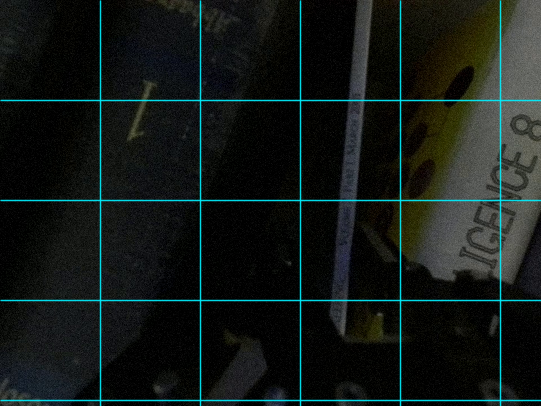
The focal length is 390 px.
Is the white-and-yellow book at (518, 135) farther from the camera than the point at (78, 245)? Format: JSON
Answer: {"estimate": true}
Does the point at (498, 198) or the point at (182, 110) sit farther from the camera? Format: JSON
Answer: {"estimate": "point at (498, 198)"}
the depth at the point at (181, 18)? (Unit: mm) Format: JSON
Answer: {"estimate_mm": 92}
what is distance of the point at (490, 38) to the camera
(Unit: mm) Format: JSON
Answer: {"estimate_mm": 180}
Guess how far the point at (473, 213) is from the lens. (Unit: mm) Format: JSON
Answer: {"estimate_mm": 165}
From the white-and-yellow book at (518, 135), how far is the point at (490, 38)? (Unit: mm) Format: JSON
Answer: {"estimate_mm": 48}
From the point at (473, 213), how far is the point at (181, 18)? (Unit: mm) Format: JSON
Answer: {"estimate_mm": 137}
